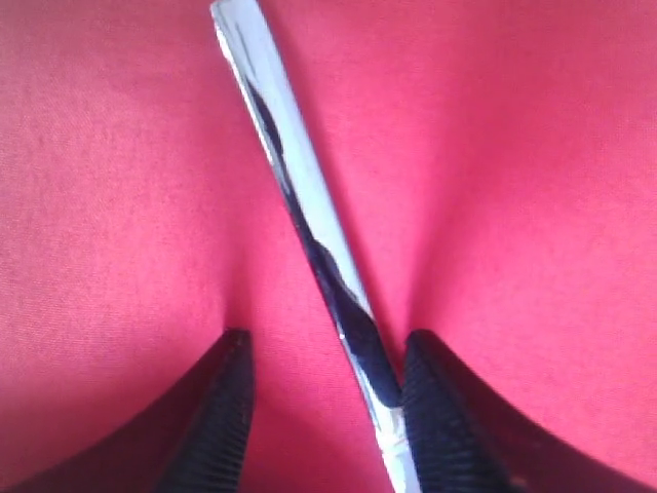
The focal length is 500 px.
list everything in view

A shiny silver metal strip or handle, a pinkish-red surface and two dark gripper fingers.

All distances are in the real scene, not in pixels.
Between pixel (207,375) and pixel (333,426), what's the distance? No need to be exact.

0.05 metres

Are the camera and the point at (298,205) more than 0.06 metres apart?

yep

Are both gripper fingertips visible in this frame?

Yes, both dark fingertips are visible.

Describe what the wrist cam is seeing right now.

A long, flat, shiny silver metal piece lies diagonally on a pinkish-red cloth-like surface. Two dark gripper fingertips reach in from the bottom, and the right one is right by the metal piece. The lower end of the metal runs out of the frame.

